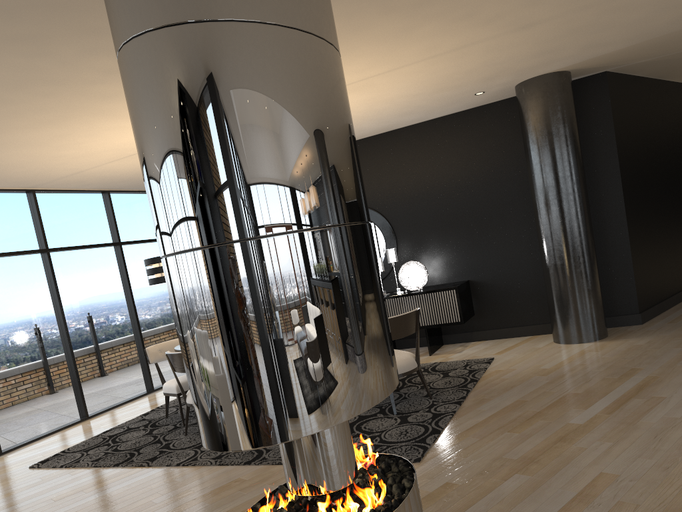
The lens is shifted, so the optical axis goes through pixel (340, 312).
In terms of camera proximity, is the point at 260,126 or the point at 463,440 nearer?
the point at 260,126

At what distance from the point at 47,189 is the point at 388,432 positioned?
5102mm

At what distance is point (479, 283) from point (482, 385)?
7.10 feet

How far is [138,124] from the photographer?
65.5 inches

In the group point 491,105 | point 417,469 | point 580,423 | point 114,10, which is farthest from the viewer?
point 491,105

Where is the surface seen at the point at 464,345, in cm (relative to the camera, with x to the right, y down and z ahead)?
(151, 40, 717)

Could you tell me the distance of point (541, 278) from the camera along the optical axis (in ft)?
22.4

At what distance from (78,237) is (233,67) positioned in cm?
635

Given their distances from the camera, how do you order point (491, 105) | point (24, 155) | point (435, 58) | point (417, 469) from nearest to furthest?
point (417, 469), point (435, 58), point (24, 155), point (491, 105)

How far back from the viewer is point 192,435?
5.32m

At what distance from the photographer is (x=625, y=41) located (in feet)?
16.9

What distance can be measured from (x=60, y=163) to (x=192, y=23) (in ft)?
15.7

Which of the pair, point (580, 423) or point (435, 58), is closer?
point (580, 423)

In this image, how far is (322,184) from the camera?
5.88 ft

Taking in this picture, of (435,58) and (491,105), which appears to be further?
(491,105)

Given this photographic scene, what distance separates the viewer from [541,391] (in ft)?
15.5

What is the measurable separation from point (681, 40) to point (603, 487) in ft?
15.3

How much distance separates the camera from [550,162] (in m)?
5.92

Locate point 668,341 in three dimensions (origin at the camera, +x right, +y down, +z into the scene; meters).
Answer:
(3.08, 0.27, 5.52)

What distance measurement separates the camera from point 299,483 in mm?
2012

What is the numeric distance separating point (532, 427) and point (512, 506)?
115 cm

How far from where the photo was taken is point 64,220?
709 cm

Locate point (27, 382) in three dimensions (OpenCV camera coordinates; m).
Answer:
(-3.42, 0.76, 6.41)
